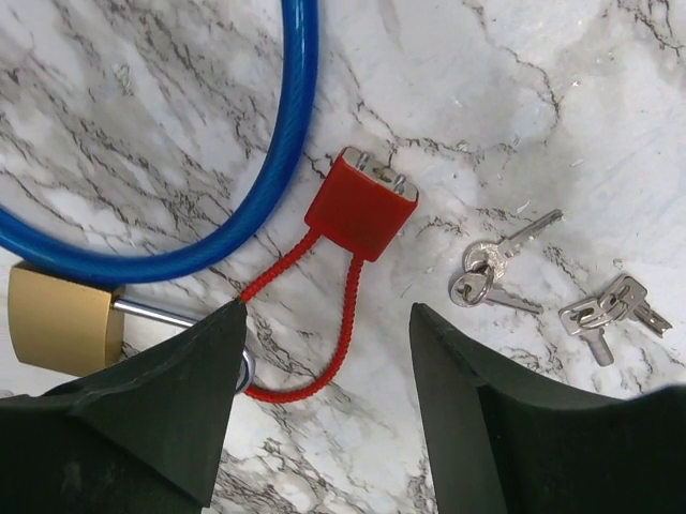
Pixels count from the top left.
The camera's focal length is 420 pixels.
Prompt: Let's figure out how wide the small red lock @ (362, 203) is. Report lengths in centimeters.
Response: Around 3.3 centimeters across.

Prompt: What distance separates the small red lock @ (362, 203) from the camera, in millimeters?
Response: Somewhere near 152 millimeters.

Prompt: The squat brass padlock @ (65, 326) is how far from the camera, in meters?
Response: Around 0.192 meters.

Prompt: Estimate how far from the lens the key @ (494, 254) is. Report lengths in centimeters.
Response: I'd estimate 17.9 centimeters.

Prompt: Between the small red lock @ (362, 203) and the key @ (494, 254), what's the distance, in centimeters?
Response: Estimated: 6.6 centimeters.

